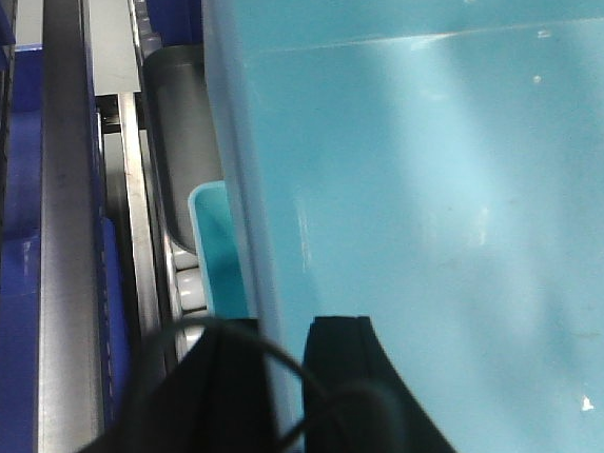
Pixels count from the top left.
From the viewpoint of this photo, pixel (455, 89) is 22.3 cm away.
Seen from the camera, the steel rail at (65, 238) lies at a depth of 37.0 cm.
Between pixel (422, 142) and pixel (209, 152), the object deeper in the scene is pixel (209, 152).
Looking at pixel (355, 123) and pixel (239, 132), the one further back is pixel (355, 123).
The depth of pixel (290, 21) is 21.6 cm.
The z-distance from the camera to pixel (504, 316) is 21.7 cm.
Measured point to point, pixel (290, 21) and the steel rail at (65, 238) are 24.5 cm apart.
